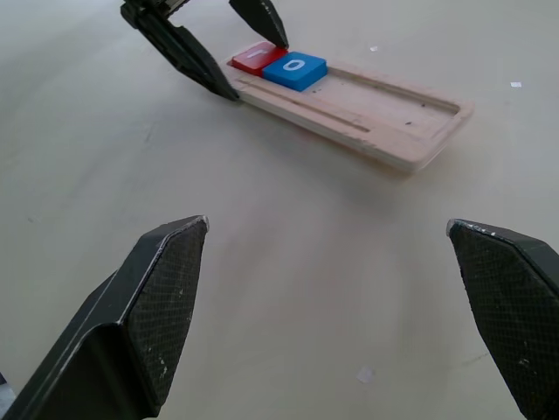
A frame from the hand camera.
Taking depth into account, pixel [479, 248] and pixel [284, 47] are 21.3 centimeters apart.
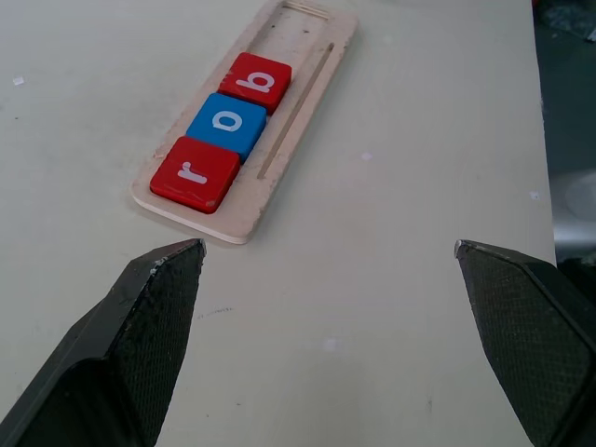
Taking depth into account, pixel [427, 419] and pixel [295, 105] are 15.7 centimeters apart.
